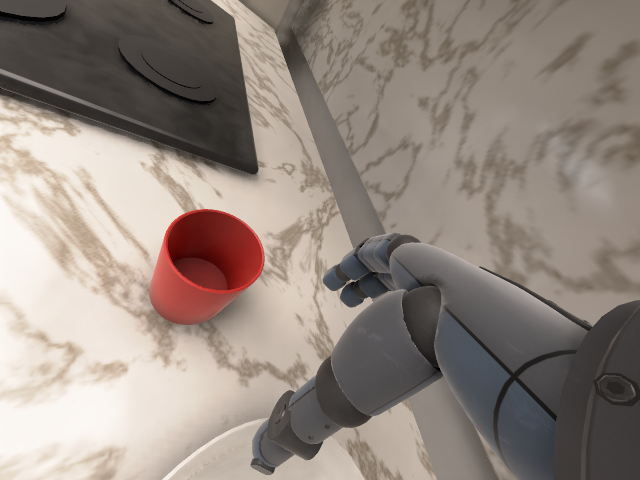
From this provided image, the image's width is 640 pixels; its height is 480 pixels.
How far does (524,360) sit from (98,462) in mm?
251

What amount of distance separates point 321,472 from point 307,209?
1.210 feet

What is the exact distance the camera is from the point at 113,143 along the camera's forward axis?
11.10 inches

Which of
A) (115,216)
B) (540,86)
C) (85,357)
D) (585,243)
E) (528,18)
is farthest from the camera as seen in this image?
(528,18)

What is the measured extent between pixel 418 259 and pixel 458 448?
632mm

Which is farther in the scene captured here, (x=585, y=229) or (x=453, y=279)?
(x=585, y=229)

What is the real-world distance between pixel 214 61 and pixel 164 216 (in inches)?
16.66

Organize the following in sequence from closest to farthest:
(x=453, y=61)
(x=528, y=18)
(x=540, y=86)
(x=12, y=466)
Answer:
1. (x=12, y=466)
2. (x=540, y=86)
3. (x=528, y=18)
4. (x=453, y=61)

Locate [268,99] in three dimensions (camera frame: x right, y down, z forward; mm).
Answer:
(-138, -376, 620)

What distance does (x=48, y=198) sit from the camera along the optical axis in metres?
0.21

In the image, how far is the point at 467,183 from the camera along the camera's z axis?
48.3 cm

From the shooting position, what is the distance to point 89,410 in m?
0.16

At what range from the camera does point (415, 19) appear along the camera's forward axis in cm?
64.9

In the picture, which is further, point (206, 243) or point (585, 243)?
point (585, 243)

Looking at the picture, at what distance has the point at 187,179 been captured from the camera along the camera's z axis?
32.1 cm

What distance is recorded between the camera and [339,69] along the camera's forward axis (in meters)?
0.89

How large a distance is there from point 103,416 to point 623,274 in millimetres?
593

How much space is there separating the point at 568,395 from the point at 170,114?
0.44m

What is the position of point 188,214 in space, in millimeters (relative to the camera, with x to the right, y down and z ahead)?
(-108, -21, 191)

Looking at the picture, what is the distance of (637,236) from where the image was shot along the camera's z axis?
312 millimetres

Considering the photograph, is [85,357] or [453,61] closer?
[85,357]

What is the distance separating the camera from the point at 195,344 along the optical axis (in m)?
0.22

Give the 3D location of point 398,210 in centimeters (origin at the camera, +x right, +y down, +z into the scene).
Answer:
(20.3, -7.6, 59.9)
